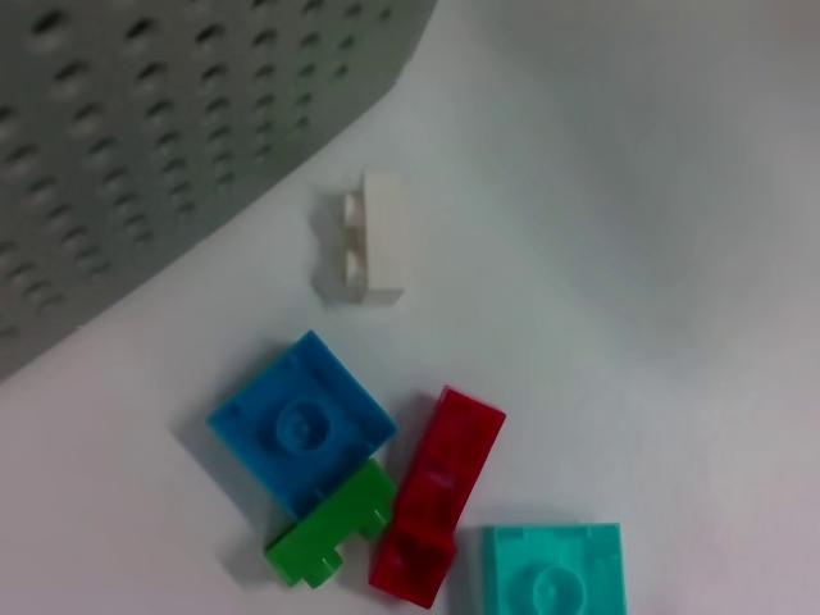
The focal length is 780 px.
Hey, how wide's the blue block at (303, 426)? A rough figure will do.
3 cm
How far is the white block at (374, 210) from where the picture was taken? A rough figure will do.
19 cm
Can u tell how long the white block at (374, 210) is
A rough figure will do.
3 cm
